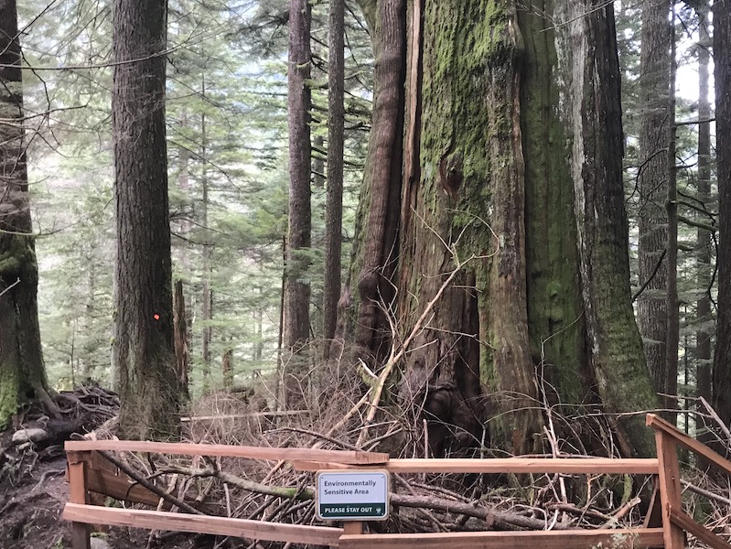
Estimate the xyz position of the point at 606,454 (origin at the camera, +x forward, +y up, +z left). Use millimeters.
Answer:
(5089, -1372, -1836)

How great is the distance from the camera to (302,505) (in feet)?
15.8

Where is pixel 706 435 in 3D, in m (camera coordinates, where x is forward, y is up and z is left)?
(8.28, -2.05, -4.31)

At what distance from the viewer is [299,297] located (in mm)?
13197

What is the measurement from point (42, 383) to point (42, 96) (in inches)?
173

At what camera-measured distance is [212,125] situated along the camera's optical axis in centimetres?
1904

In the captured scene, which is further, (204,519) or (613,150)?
(613,150)

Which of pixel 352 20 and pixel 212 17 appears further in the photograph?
pixel 352 20

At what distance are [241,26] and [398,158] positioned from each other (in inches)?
334

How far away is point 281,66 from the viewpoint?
16673mm

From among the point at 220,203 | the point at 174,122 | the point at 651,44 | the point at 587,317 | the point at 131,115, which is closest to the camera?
the point at 587,317

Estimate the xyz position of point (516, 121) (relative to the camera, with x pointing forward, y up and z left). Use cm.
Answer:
(563, 129, -127)

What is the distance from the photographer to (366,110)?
13754 mm

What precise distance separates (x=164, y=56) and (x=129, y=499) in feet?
17.2

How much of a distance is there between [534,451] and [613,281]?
5.03 ft

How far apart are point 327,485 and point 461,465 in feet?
2.54

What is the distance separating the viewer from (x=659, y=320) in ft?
36.5

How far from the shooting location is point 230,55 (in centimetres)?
1963

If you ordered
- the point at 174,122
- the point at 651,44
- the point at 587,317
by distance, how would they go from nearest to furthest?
the point at 587,317, the point at 651,44, the point at 174,122

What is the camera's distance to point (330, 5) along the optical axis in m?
11.8

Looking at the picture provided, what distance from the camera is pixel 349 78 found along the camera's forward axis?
13.4m

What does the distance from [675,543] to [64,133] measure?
259 inches

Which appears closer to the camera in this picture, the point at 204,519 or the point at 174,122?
the point at 204,519
